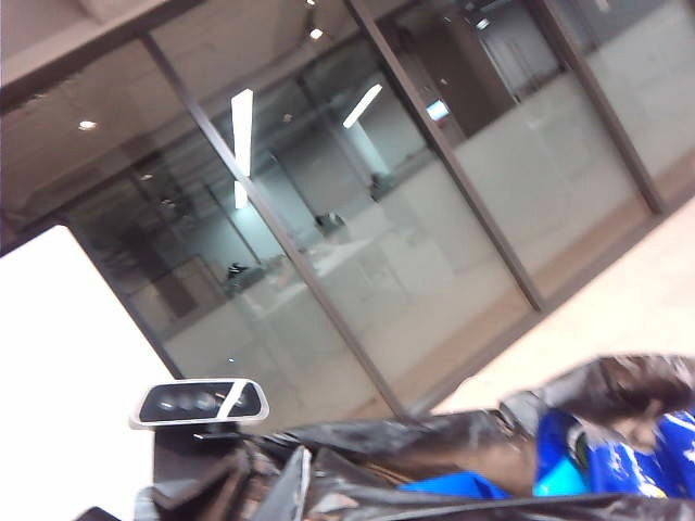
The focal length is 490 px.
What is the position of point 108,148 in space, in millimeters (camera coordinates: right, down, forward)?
(-1445, -653, 2920)

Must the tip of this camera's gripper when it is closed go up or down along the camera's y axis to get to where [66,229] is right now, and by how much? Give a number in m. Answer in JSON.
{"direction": "up", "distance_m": 0.091}

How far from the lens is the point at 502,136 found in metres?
2.94

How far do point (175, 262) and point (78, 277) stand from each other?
218.1 centimetres

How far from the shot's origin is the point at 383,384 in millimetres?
2743

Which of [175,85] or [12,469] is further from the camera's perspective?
[175,85]

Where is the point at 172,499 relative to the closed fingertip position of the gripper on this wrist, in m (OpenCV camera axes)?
(-0.070, 0.068, 0.121)

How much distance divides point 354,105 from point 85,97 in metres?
1.48

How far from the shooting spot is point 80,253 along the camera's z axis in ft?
3.00

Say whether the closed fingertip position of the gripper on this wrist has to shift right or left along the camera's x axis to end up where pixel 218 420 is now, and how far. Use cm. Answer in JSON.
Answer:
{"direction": "left", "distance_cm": 6.6}

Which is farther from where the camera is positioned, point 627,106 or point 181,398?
point 627,106

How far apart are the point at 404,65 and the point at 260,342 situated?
1.81 metres

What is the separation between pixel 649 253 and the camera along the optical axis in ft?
9.40

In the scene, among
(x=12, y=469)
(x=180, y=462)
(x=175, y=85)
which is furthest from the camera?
(x=175, y=85)

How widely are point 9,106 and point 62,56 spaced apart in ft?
1.23

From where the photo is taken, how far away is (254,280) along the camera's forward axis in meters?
2.66

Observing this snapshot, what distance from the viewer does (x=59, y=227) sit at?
90.7 cm

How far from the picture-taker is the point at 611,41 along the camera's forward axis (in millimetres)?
3108

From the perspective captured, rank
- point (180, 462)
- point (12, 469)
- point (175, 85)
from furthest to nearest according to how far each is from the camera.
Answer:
1. point (175, 85)
2. point (12, 469)
3. point (180, 462)

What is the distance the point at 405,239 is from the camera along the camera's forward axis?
2.82 m

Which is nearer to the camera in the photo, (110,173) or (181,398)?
(181,398)

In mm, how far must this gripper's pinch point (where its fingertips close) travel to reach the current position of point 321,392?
2705

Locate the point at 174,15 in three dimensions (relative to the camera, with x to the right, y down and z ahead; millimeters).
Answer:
(-904, -1227, 2501)

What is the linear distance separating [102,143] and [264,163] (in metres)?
0.93

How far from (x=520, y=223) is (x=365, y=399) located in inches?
54.24

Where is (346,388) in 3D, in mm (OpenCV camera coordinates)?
(-38, 714, 2734)

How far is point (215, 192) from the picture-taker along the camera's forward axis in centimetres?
305.0
